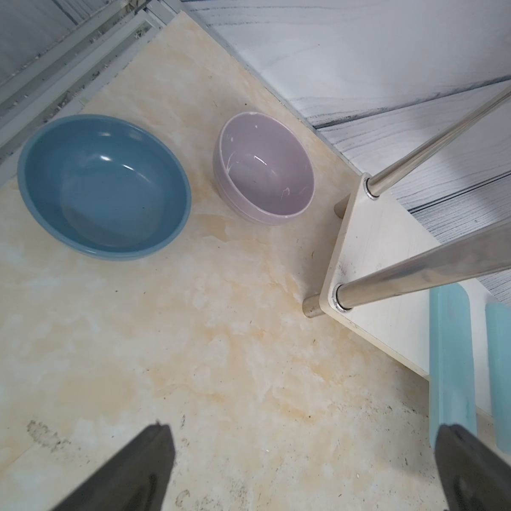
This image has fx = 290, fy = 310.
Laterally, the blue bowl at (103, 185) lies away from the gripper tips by seventeen centimetres left.
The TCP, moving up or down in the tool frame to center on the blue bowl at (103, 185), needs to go four centimetres up.
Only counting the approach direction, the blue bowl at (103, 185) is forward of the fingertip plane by twenty centimetres.
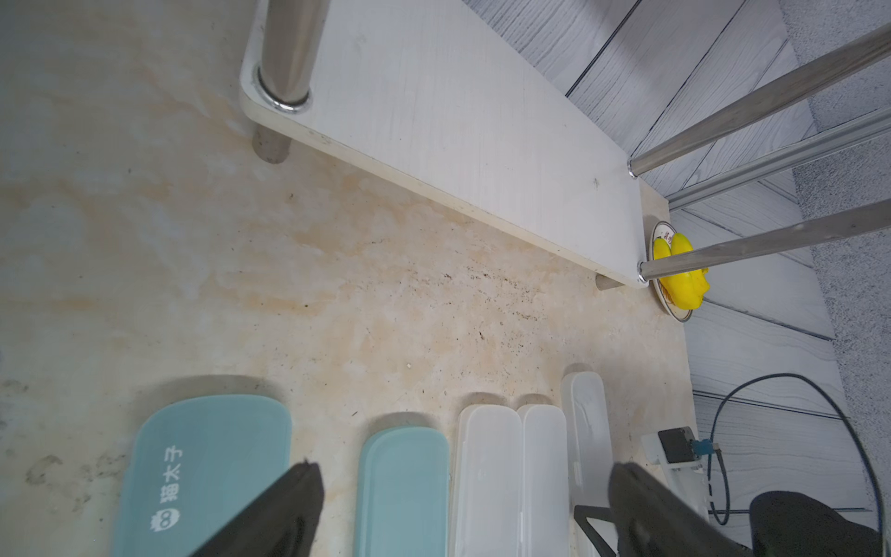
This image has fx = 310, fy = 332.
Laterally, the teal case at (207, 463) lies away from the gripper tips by fourteen centimetres left.
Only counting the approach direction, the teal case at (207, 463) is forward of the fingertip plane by five centimetres.
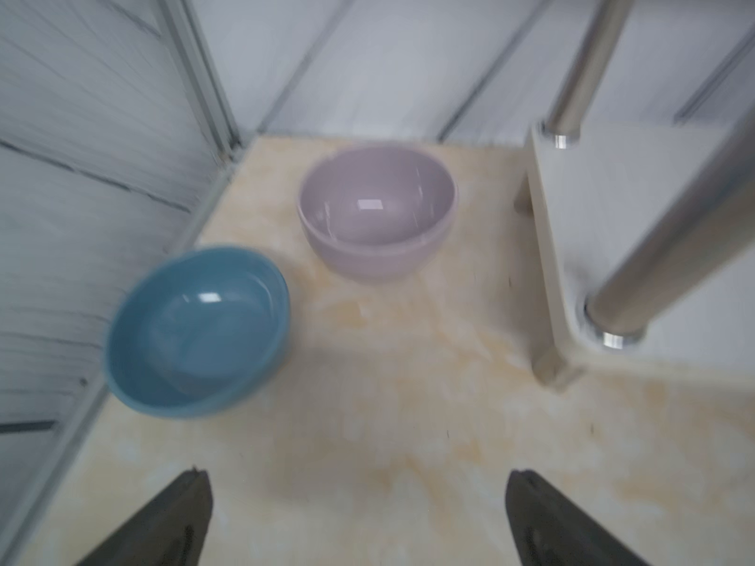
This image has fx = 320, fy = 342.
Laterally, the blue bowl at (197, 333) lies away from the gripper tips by eleven centimetres left.
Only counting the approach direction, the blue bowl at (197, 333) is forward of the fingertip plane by thirteen centimetres.
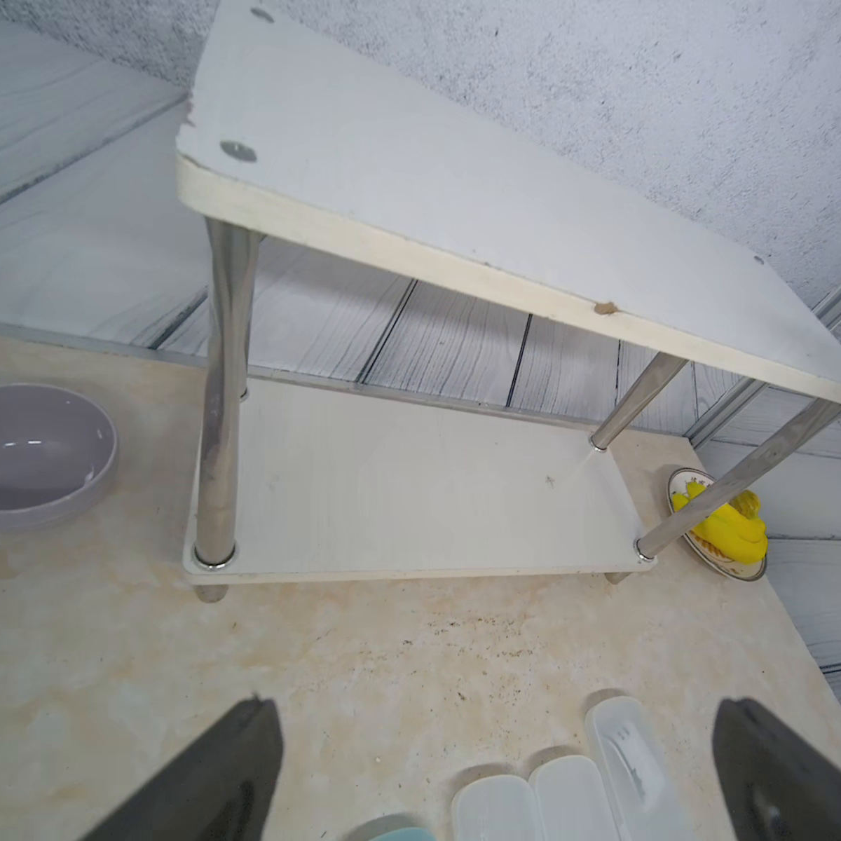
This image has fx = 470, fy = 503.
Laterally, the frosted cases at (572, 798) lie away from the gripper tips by eight centimetres right.
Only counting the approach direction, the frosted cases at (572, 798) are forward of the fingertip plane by nineteen centimetres.
